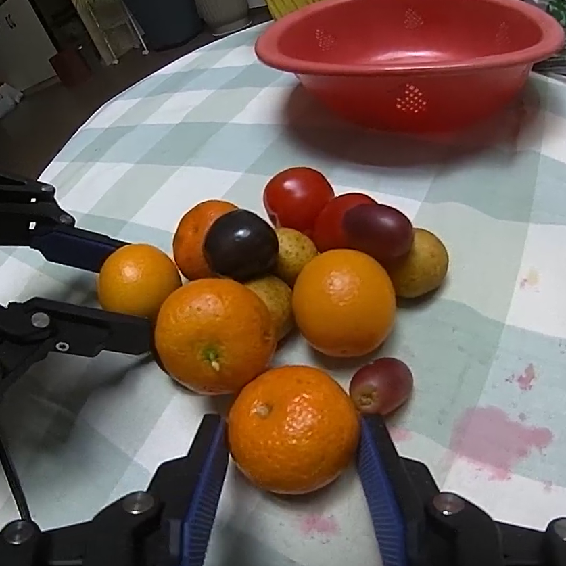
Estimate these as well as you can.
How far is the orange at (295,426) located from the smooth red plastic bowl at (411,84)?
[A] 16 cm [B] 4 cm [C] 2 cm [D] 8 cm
A
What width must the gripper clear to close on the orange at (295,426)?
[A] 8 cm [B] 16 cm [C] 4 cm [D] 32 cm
C
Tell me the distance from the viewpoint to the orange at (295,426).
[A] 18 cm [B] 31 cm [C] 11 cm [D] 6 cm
C
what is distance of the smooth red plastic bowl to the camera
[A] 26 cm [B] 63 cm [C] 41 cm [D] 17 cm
D
